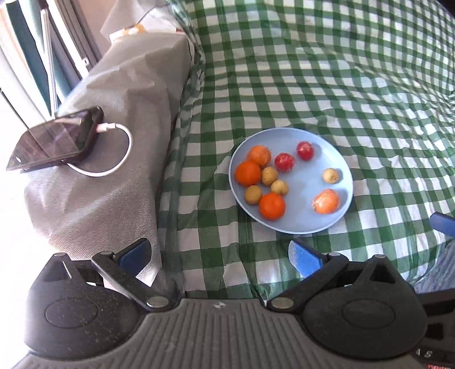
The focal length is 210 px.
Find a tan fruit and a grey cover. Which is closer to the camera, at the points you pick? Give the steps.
Tan fruit: at (269, 176), depth ≈ 30.9 cm
Grey cover: at (86, 215), depth ≈ 16.8 cm
Comparison: 16.8 < 30.9
Closer: grey cover
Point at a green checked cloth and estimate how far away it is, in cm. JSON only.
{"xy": [361, 75], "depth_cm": 44.0}
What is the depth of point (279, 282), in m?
0.250
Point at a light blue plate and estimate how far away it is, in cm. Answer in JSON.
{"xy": [305, 182], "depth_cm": 31.7}
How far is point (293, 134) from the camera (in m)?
0.353
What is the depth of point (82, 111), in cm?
20.7
